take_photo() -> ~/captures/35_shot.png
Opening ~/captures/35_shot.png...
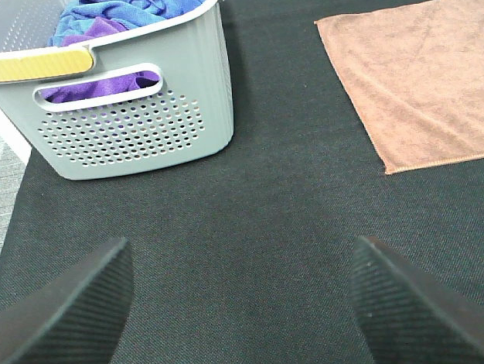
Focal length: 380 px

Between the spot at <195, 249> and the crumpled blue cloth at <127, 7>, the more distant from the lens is the crumpled blue cloth at <127, 7>.
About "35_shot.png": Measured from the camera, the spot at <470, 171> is 41.9cm away.
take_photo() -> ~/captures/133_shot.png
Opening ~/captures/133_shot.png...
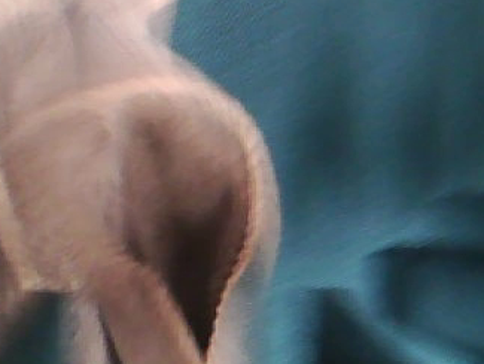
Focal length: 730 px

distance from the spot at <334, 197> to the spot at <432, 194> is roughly 6.6cm
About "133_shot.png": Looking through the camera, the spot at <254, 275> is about 24.1cm away.
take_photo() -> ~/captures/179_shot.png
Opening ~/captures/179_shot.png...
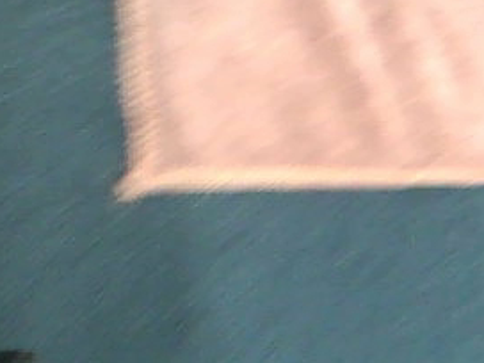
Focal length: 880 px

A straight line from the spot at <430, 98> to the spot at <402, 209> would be 4.4cm long.
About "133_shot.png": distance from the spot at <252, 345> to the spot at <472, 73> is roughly 16.2cm
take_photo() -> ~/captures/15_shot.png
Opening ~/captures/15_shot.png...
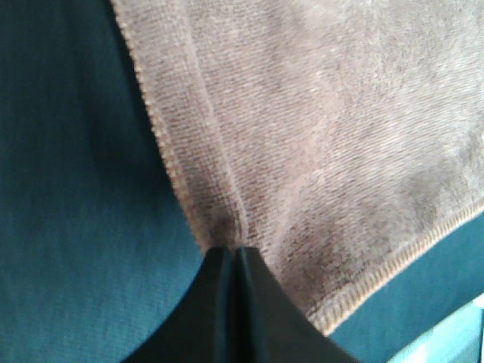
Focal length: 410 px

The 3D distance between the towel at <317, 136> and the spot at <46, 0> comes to 11.3cm.
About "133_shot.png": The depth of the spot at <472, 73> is 32.7cm.
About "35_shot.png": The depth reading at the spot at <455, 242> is 37.4cm.
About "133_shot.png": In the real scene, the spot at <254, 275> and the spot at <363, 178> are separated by 6.5cm, point to point.
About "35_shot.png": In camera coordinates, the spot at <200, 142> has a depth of 44.6cm.
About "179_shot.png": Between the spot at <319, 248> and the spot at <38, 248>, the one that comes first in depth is the spot at <38, 248>.
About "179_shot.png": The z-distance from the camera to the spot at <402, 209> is 31.0cm.
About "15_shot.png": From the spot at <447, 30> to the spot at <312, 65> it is 9.6cm.
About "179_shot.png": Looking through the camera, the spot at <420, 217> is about 31.4cm away.
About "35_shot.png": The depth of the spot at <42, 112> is 37.7cm.
